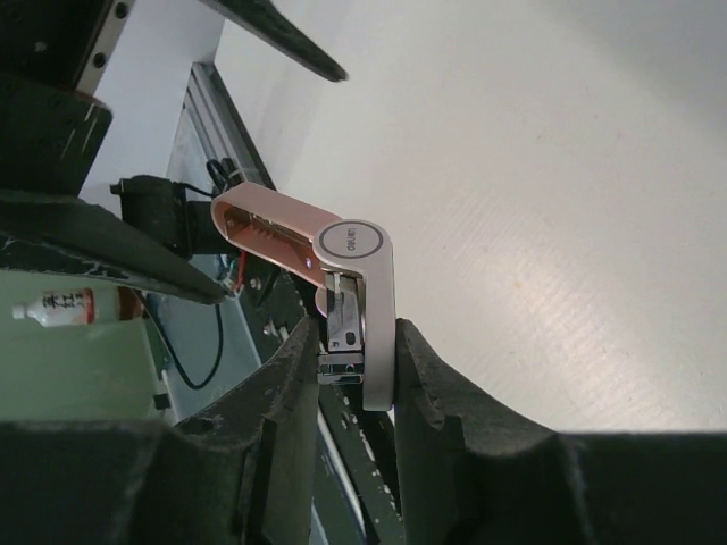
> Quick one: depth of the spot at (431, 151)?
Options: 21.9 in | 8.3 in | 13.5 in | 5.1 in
13.5 in
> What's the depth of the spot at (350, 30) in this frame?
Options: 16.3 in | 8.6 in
16.3 in
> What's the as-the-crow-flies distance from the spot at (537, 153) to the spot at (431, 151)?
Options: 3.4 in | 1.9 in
3.4 in
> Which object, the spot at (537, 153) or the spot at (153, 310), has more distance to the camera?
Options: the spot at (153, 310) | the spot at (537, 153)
the spot at (153, 310)
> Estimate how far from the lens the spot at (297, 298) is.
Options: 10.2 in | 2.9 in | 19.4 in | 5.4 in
19.4 in
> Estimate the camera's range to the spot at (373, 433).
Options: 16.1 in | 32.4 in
16.1 in
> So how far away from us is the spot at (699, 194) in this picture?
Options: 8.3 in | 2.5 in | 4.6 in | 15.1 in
8.3 in
